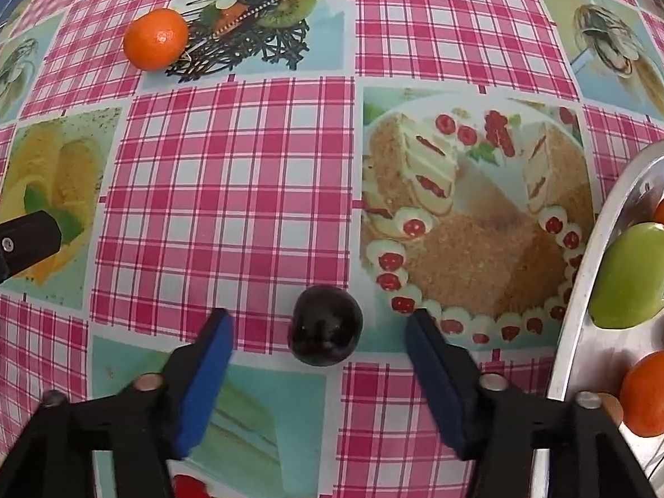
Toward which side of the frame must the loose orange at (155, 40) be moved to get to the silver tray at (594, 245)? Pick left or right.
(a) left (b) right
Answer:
b
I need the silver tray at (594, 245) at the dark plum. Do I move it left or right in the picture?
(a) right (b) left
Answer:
b
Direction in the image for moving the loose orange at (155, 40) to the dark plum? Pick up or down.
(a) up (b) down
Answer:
b
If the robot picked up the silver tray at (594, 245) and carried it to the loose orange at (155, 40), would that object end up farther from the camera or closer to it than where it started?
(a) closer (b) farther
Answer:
b
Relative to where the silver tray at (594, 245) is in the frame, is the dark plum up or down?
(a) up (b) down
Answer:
b
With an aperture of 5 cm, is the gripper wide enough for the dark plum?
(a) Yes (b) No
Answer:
a
